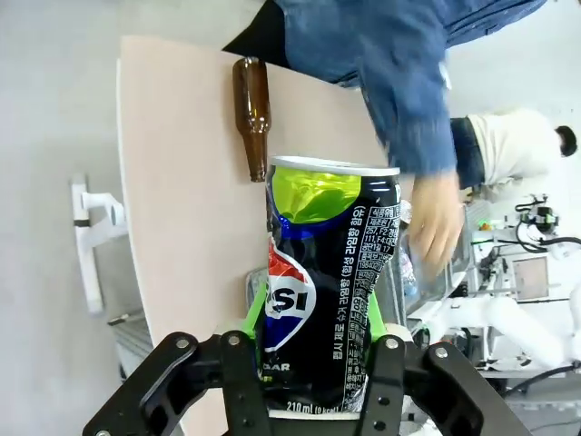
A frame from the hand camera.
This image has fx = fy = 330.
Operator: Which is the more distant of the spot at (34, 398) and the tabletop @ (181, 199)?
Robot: The spot at (34, 398).
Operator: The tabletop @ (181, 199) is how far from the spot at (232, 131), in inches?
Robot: Approx. 6.3 inches.
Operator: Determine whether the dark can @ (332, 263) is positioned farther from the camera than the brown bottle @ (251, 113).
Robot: No.
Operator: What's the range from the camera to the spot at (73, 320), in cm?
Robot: Approx. 90.9 centimetres.
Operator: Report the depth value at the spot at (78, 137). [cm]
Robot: Approx. 98.8 centimetres.
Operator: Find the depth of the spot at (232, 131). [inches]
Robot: Approx. 20.3 inches.
